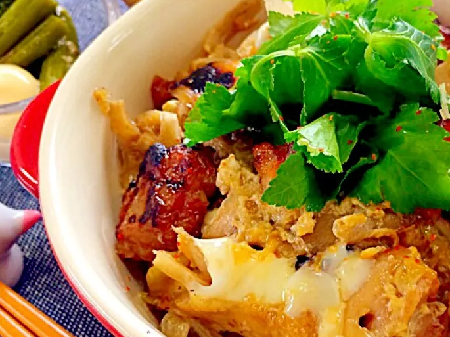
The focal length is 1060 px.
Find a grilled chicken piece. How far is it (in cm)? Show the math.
Location: (164, 200)
Opposite edges: (125, 257), (201, 150)
Size in the image = sqrt((201 - 125)^2 + (257 - 150)^2) = 131 px
Real size: about 4.0 cm
Distance from the camera = focal length * real size / size in the image = 1060 * 4.0 / 131 = 32.4 cm
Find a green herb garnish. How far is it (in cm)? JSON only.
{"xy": [345, 96], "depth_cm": 30.6}
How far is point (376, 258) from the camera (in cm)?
29.5
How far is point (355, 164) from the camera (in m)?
0.304
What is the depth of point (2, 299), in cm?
35.0
